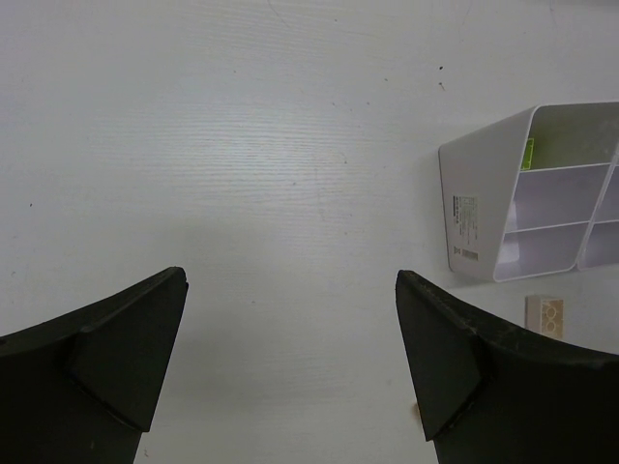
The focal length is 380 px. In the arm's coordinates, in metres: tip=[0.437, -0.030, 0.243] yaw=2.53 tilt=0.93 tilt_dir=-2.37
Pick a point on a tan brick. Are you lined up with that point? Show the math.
Tan brick: pixel (544, 315)
Going straight down, the gripper lands at: (242, 258)
Gap right in the picture ~ 0.333 m
Gap up in the picture ~ -0.066 m
Picture right, in the arm's axes = (cos(yaw), sin(yaw)) = (cos(2.53), sin(2.53)) = (-0.819, 0.574)
Picture up, in the arm's axes = (-sin(yaw), cos(yaw)) = (-0.574, -0.819)
Move = gap right * picture right + gap up * picture up = 0.333 * (-0.819, 0.574) + (-0.066) * (-0.574, -0.819) = (-0.235, 0.245) m
Goal = tip + move = (0.437, -0.030) + (-0.235, 0.245) = (0.202, 0.215) m
Length of the move = sqrt((-0.235)**2 + 0.245**2) = 0.339 m
Lined up (within 0.02 m)? 0.339 >= 0.02, so no
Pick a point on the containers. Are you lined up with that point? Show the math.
Containers: pixel (527, 207)
Going straight down, the gripper lands at: (242, 258)
Gap right in the picture ~ 0.299 m
Gap up in the picture ~ 0.054 m
Picture right, in the arm's axes = (cos(yaw), sin(yaw)) = (cos(2.53), sin(2.53)) = (-0.819, 0.574)
Picture up, in the arm's axes = (-sin(yaw), cos(yaw)) = (-0.574, -0.819)
Move = gap right * picture right + gap up * picture up = 0.299 * (-0.819, 0.574) + 0.054 * (-0.574, -0.819) = (-0.276, 0.127) m
Goal = tip + move = (0.437, -0.030) + (-0.276, 0.127) = (0.161, 0.097) m
Length of the move = sqrt((-0.276)**2 + 0.127**2) = 0.304 m
Lined up (within 0.02 m)? 0.304 >= 0.02, so no
